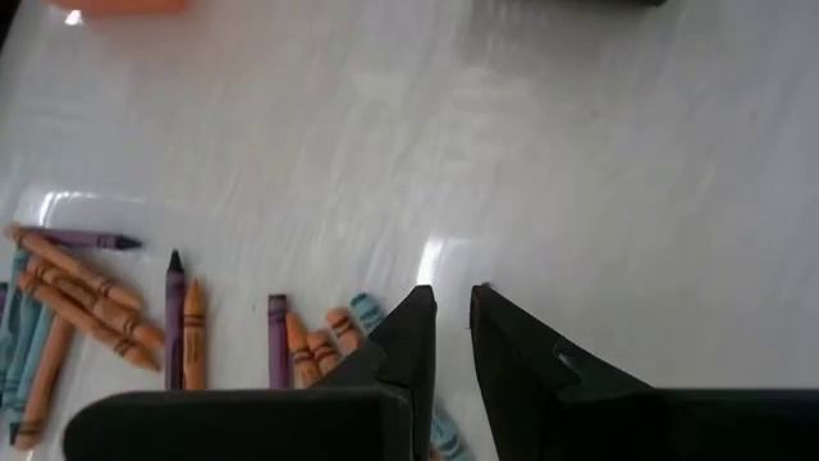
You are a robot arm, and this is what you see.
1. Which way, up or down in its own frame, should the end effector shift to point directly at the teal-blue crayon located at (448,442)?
Down
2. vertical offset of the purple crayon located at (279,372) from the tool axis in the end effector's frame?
0.065 m down
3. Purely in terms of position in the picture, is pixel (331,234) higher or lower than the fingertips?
Higher
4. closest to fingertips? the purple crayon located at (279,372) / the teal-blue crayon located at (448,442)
The teal-blue crayon
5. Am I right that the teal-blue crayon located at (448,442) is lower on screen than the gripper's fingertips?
Yes
